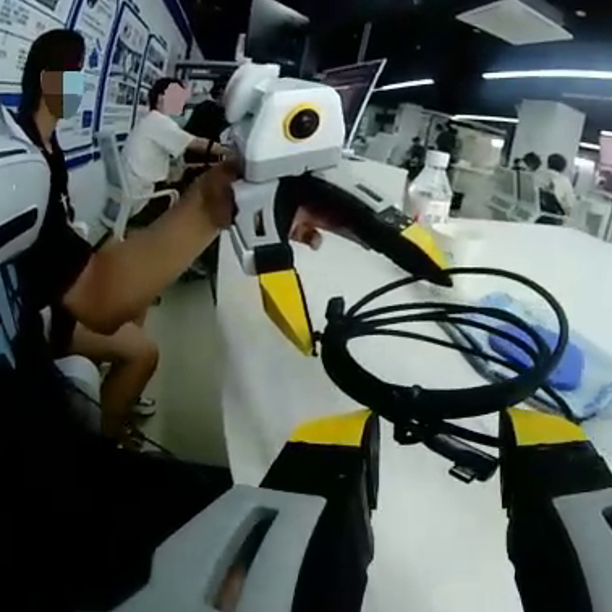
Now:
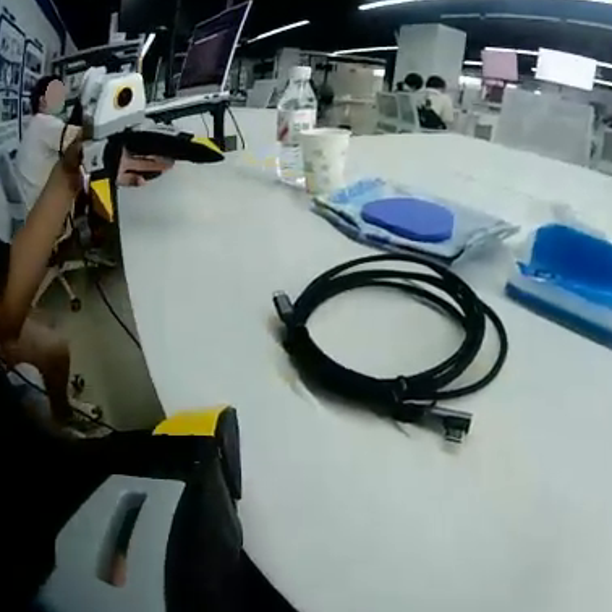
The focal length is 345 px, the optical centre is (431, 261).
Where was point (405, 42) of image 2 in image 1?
[525, 117]
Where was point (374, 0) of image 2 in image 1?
[498, 70]
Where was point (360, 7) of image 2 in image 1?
[484, 75]
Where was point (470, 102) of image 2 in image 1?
[584, 188]
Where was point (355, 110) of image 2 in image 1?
[470, 178]
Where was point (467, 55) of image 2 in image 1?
[583, 137]
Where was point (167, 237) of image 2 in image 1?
hidden
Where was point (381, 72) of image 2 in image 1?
[499, 142]
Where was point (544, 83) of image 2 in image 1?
out of view
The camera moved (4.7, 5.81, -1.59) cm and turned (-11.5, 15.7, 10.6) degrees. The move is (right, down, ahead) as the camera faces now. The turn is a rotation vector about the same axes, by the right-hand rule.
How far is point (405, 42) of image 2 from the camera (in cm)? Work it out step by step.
Match in image 1: (525, 117)
Lens distortion: too large to triangulate
Depth by eye: about 420.1 cm
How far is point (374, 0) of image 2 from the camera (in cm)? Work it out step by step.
Match in image 1: (498, 70)
Lens distortion: too large to triangulate
Depth by eye: about 378.9 cm
